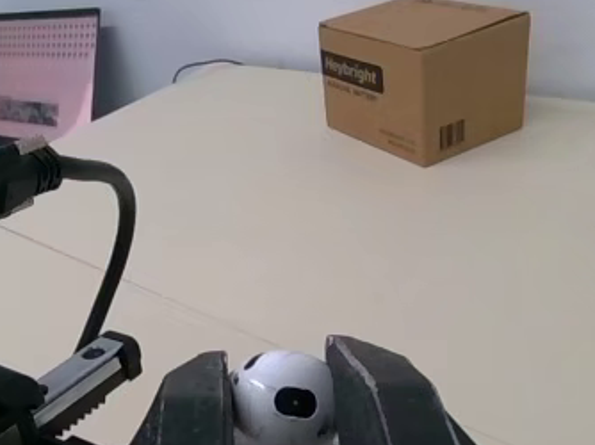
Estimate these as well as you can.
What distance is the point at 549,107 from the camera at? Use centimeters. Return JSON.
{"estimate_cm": 63}
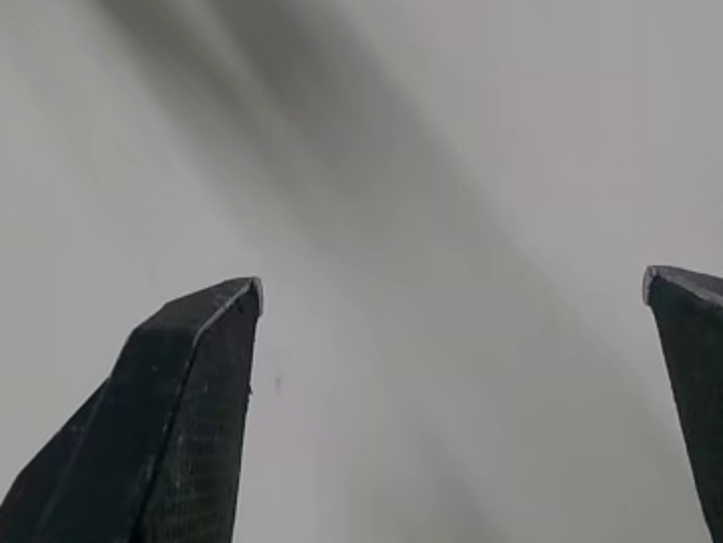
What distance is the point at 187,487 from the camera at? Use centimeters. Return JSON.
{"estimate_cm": 7}
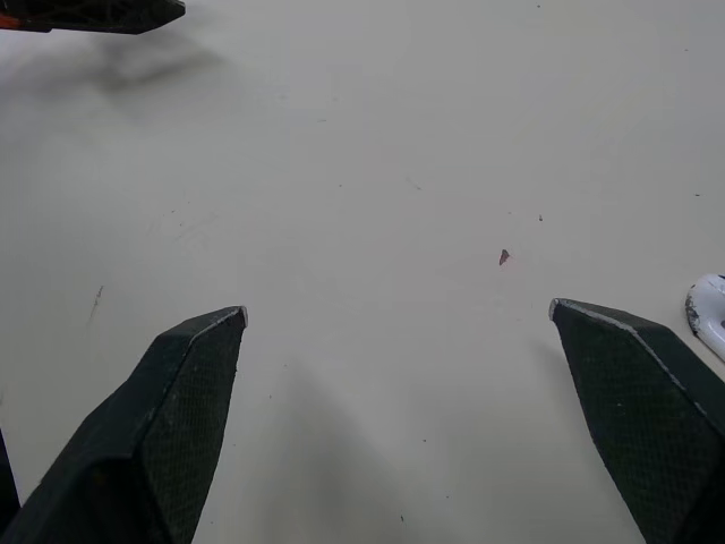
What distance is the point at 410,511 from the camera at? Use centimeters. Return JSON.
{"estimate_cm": 11}
